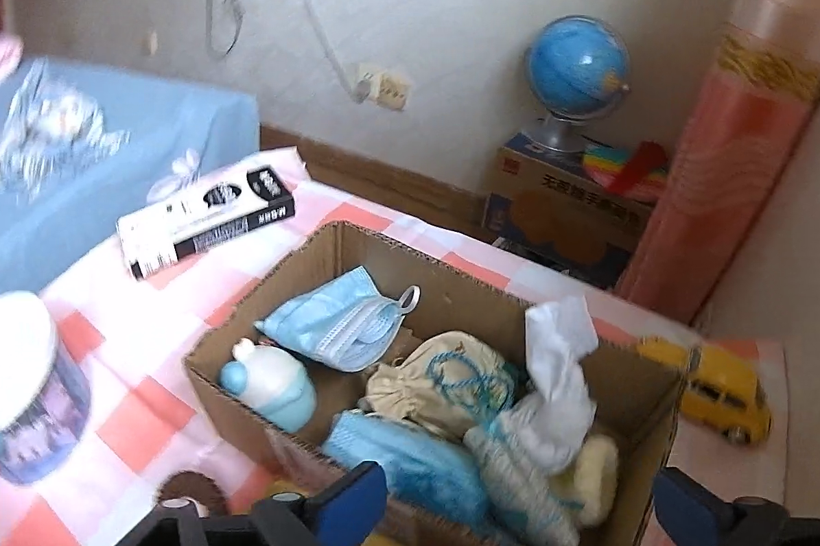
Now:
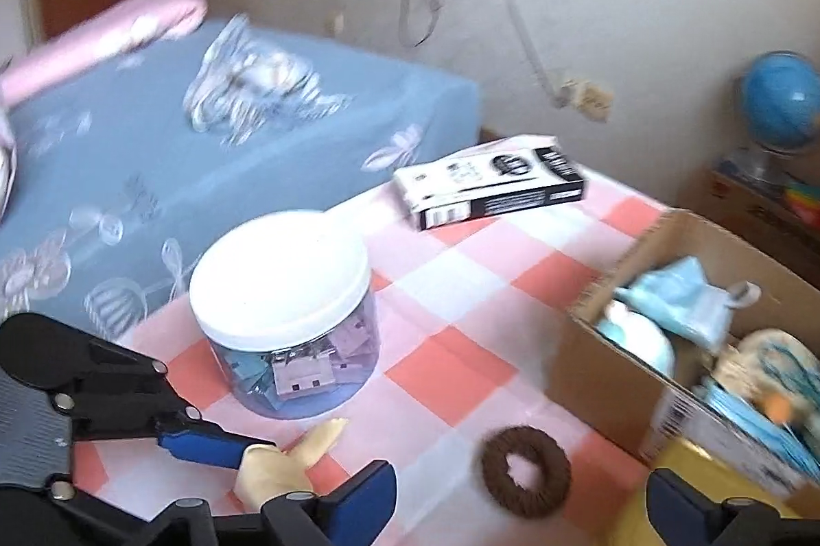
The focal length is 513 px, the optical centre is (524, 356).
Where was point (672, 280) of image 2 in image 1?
[315, 302]
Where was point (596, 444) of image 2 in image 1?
[263, 478]
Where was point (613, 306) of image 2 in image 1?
[240, 345]
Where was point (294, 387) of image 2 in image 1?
[20, 457]
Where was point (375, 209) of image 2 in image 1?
[107, 261]
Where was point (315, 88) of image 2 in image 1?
[99, 127]
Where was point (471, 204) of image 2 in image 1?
[176, 247]
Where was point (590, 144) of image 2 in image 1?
[387, 135]
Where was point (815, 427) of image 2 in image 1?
[472, 443]
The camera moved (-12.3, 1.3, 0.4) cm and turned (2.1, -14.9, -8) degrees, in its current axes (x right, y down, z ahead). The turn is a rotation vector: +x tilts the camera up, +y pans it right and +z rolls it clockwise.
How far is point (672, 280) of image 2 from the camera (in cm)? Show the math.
Same point in image 1: (315, 302)
Lens distortion: too large to triangulate
Estimated depth ≈ 28.0 cm
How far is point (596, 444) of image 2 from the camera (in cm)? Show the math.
Same point in image 1: (263, 478)
Lens distortion: too large to triangulate
Estimated depth ≈ 26.8 cm
